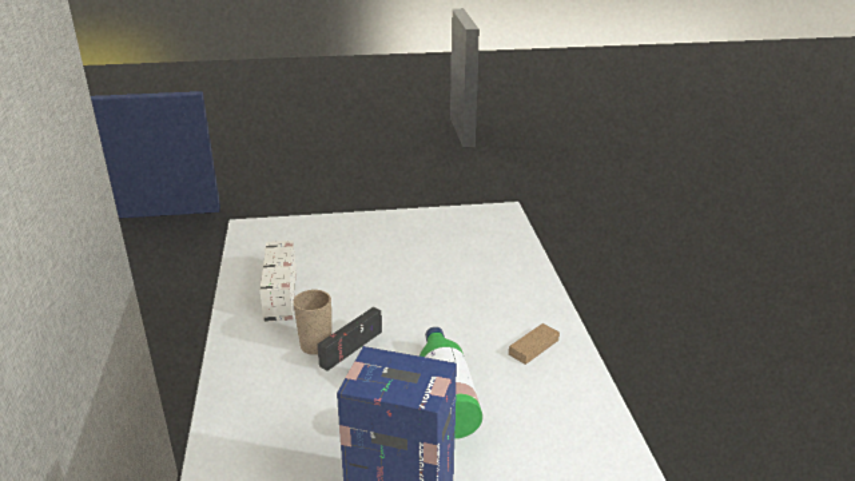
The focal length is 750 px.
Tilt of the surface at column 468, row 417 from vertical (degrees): 0
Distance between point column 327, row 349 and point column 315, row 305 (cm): 10
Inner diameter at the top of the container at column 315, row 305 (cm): 5
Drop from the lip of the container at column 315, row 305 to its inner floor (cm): 8
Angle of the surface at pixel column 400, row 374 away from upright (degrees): 90
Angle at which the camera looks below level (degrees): 30
